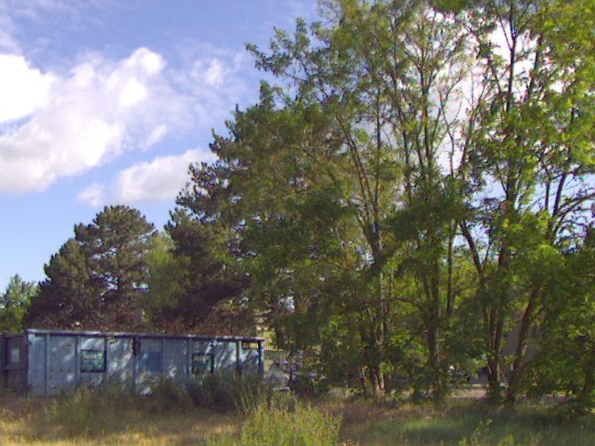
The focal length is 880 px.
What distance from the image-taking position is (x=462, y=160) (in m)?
16.5

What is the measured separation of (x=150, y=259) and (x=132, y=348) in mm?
54356

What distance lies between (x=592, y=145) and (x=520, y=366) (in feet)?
13.3

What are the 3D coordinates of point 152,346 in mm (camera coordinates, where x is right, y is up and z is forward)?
(-3401, -2776, 20257)

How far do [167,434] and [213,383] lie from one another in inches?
217

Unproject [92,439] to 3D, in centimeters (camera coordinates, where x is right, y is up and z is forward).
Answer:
(-315, -317, 1294)

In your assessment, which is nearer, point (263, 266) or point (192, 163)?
point (263, 266)

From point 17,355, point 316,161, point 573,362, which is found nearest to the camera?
point 573,362

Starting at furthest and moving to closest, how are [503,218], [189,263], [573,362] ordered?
[189,263] > [573,362] > [503,218]

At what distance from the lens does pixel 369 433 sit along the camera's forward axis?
13364mm

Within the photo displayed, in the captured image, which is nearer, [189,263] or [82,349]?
[82,349]

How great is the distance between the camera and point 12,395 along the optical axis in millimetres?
16007

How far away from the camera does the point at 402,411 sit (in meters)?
15.5

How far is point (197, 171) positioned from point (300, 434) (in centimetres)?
5136

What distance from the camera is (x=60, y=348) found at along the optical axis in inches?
735

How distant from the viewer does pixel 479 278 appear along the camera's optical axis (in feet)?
60.7

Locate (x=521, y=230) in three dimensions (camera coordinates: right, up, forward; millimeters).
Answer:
(3474, -161, 14581)

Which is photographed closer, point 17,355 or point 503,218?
point 503,218

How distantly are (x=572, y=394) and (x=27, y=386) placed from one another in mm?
10663

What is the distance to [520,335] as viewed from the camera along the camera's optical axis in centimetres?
1828

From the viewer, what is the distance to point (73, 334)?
18930mm

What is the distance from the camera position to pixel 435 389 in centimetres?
1766

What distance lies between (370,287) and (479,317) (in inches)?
90.6
